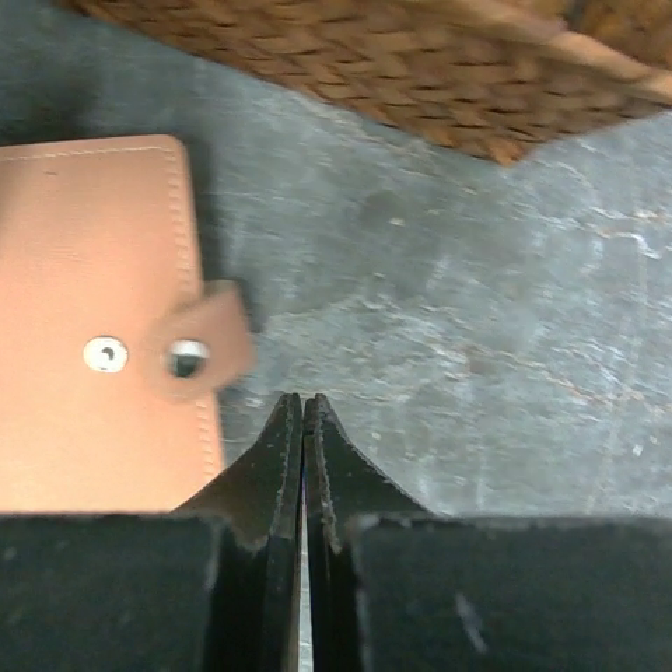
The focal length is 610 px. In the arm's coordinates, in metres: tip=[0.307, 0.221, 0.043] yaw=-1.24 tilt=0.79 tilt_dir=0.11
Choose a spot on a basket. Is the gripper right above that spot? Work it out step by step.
Basket: pixel (497, 76)
Spot straight below the gripper: (281, 380)
Error right in the picture ≈ 0.034 m
Error up in the picture ≈ 0.073 m
Picture right, in the arm's axes = (cos(yaw), sin(yaw)) = (cos(-1.24), sin(-1.24)) = (0.325, -0.946)
Picture up, in the arm's axes = (-sin(yaw), cos(yaw)) = (0.946, 0.325)
Move = error right * picture right + error up * picture up = 0.034 * (0.325, -0.946) + 0.073 * (0.946, 0.325) = (0.080, -0.008) m
Goal = tip + move = (0.307, 0.221) + (0.080, -0.008) = (0.387, 0.213) m
Length of the move = sqrt(0.080^2 + (-0.008)^2) = 0.080 m
Lined up (within 0.02 m)? 0.080 >= 0.02, so no
